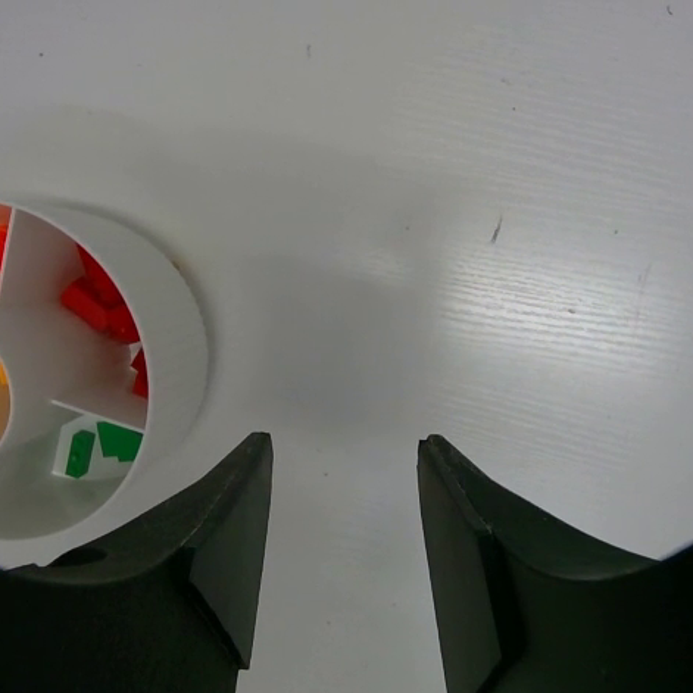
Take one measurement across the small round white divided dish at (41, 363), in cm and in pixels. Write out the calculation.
Actual size ~ 14.4 cm
Endpoints: (41, 205), (41, 534)
Size in the image = 534 - 205 = 329 px
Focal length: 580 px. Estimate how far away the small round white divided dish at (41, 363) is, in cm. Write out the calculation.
Distance = focal length * actual size / size in the image = 580 * 14.4 / 329 = 25.4 cm
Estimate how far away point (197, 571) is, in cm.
7.6
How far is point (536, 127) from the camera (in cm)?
28.8
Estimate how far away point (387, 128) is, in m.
0.29
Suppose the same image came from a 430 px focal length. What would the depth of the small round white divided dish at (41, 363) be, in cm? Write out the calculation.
Distance = focal length * actual size / size in the image = 430 * 14.4 / 329 = 18.8 cm
